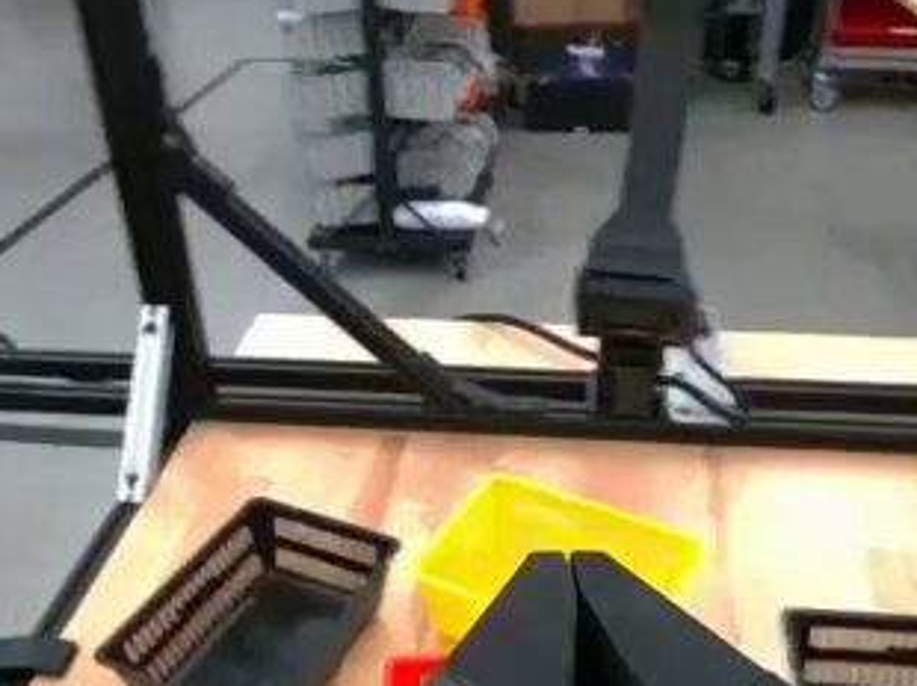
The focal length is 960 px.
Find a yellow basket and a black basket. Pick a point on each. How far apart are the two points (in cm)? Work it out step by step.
Yellow basket: pixel (516, 521), depth: about 63.2 cm
Black basket: pixel (226, 651), depth: about 58.5 cm
Offset in the image plane: about 19.4 cm
Depth offset = 63.2 - 58.5 = 4.7 cm
Total distance = sqrt(offset in the image plane^2 + depth offset^2) = sqrt(19.4^2 + 4.7^2) = 20.0 cm
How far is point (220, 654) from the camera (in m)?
0.58
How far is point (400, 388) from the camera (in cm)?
79.5
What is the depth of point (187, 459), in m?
0.75
